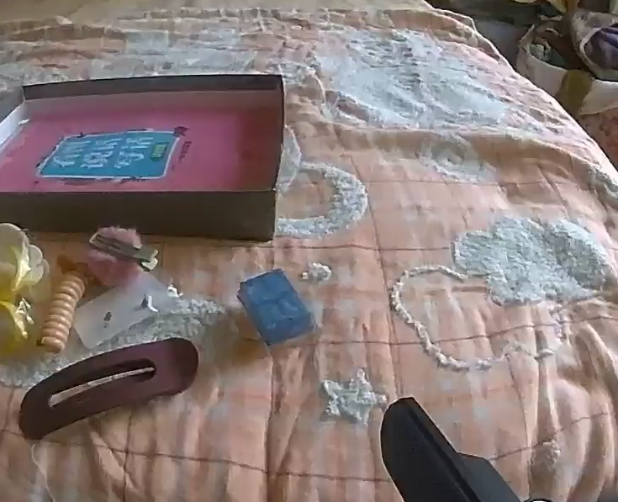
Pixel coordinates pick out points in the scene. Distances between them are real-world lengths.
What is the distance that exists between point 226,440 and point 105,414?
6.8 cm

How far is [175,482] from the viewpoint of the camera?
236 mm

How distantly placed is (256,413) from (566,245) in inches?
11.19

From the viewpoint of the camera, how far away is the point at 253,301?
0.30 meters

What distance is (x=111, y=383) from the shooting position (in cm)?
25.6

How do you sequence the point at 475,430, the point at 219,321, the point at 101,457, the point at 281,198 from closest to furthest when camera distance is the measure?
the point at 101,457 < the point at 475,430 < the point at 219,321 < the point at 281,198

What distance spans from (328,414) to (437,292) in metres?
0.12

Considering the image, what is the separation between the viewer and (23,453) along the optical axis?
9.16 inches

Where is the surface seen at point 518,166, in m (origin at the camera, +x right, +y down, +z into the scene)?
(0.207, -0.080, 0.469)

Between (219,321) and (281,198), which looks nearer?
(219,321)

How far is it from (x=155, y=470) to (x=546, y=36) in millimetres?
1693

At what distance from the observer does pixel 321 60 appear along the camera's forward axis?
0.65m

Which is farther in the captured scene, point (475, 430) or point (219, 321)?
point (219, 321)

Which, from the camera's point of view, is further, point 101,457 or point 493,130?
point 493,130

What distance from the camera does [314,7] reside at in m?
0.88

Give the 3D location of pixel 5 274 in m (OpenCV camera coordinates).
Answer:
(-0.189, 0.015, 0.283)

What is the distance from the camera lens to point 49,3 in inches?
39.81

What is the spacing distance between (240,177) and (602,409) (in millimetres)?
326

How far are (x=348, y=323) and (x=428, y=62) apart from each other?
1.604 feet

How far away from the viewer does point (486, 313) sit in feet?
1.09

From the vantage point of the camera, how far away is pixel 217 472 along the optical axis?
24.3cm

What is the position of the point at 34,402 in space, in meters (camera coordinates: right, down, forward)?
(-0.147, 0.085, 0.246)

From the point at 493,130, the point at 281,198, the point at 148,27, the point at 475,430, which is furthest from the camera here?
the point at 148,27
